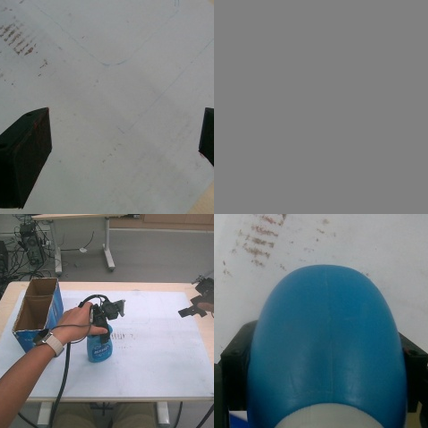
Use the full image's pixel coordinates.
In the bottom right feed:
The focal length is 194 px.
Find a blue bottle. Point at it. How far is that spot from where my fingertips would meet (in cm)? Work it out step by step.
Where the fingertips would meet: at (312, 334), depth ≈ 11.4 cm
Blue bottle: at (327, 348), depth ≈ 6.9 cm
Forward = object depth − fingertip depth = 6.9 − 11.4 = -4.5 cm
Right of the fingertips ≈ 0.2 cm
Down from the fingertips ≈ 0.2 cm
Total distance = √(forward² + right² + down²) = √((-4.5)² + 0.2² + 0.2²) = 4.5 cm
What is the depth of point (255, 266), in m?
0.21
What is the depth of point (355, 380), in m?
0.06
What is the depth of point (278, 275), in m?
0.21
